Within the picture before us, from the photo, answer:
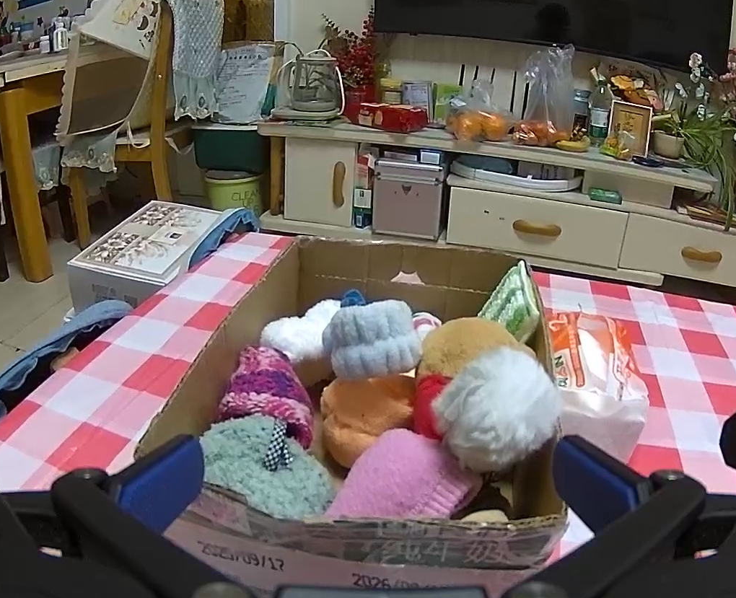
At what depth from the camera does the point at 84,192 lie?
166.2 cm

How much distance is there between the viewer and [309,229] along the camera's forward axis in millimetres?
1663

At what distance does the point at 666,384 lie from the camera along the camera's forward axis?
45.3 cm

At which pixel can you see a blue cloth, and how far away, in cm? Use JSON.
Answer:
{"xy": [24, 364], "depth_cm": 42.7}

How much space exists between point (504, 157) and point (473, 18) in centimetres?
48.3

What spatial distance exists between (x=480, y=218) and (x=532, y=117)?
0.333 m

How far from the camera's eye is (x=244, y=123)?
1.703 meters

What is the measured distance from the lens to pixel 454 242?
5.085ft

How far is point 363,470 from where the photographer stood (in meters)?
0.278

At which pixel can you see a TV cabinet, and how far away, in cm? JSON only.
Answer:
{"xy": [529, 198], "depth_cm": 144.6}

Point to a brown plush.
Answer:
(471, 343)

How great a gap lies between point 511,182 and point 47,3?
6.831ft

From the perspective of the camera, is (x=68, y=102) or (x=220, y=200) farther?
(x=220, y=200)

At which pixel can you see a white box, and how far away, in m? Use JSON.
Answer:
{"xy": [146, 249], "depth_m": 0.709}

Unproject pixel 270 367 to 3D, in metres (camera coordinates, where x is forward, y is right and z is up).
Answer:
(0.352, -0.064, -0.045)

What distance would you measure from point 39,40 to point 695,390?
1.880 m

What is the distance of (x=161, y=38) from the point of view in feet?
4.476

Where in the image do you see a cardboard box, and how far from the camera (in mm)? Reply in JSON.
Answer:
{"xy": [233, 328], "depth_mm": 356}

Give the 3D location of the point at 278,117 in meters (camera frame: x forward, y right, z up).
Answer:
(1.613, -0.280, 0.565)

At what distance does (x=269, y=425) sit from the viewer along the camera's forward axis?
300 millimetres

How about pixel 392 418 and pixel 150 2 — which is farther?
pixel 150 2

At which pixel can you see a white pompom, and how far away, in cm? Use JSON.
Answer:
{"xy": [500, 407], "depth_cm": 25.1}

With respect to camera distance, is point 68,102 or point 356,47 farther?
point 356,47
